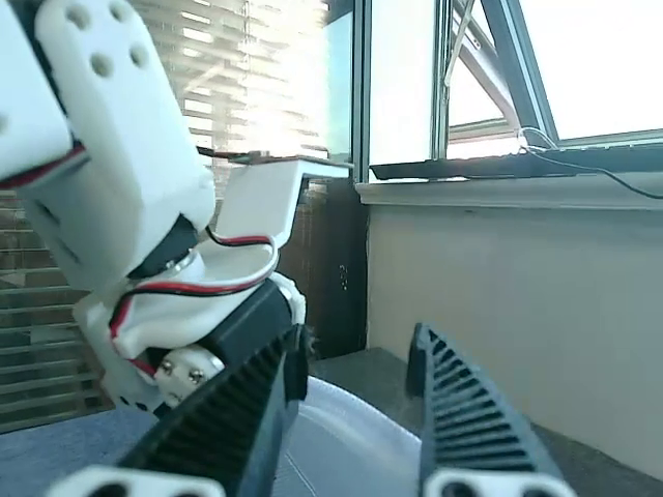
From this vantage point, how far off is pixel column 151, row 460?
(A) 207 millimeters
(B) 78 millimeters
(C) 127 millimeters
-> (B)
Let me know the depth of pixel column 319, row 110.
(A) 1130 millimeters
(B) 662 millimeters
-> (B)
Please verify whether the lens is less than 1000 millimeters from pixel column 351, row 362.
(A) No
(B) Yes
-> (B)
What distance is there between pixel column 351, row 362 and pixel column 319, row 110?
(A) 187 millimeters
(B) 372 millimeters
(C) 94 millimeters
-> (B)
Depth comparison between pixel column 626, row 459 and pixel column 199, row 87: which is farther?
(A) pixel column 626, row 459
(B) pixel column 199, row 87
-> (B)
